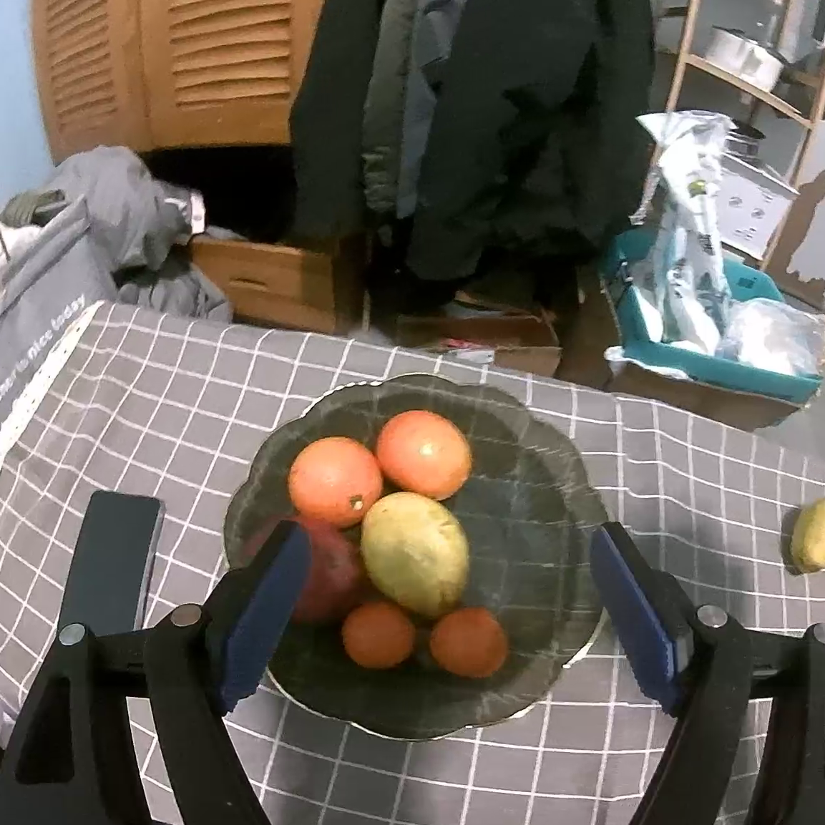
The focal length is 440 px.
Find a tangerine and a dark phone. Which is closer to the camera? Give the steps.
Tangerine: pixel (333, 479), depth ≈ 26.7 cm
Dark phone: pixel (106, 589), depth ≈ 22.8 cm
Compare the depths: 22.8 < 26.7
Closer to the camera: dark phone
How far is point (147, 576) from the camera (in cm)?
24.8
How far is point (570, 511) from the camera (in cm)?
31.1
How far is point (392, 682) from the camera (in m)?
0.218
